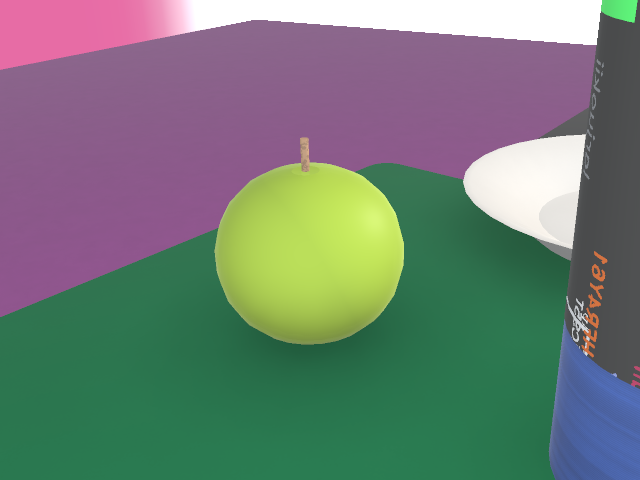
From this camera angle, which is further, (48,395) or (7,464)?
(48,395)

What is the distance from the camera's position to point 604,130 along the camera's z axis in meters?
0.137

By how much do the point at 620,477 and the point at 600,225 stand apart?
2.15 inches

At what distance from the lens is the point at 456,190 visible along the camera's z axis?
1.165ft

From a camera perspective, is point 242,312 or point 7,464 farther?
point 242,312

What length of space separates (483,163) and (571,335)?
0.180 metres

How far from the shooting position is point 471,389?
0.210m

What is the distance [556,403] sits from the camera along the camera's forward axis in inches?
6.89

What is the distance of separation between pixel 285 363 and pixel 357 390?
2.6cm

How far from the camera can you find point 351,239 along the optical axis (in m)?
0.206

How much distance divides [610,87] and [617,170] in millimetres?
15

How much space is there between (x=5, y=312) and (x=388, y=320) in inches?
65.82

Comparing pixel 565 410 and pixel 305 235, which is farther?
pixel 305 235

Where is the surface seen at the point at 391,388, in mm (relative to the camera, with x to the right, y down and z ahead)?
(21, 43, 212)

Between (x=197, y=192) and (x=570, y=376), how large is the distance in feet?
7.560

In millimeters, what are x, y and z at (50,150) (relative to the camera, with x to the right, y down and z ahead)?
(-1084, -360, 2913)

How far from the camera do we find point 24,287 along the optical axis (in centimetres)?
183.6

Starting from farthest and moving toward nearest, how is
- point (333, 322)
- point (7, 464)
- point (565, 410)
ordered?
point (333, 322), point (7, 464), point (565, 410)

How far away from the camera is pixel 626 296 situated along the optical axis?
0.139 m

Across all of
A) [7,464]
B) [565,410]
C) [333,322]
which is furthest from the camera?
[333,322]

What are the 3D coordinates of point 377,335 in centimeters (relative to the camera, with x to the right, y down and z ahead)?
(1.9, 3.1, 23.8)

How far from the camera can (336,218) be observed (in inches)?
8.13

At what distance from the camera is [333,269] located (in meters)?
0.205
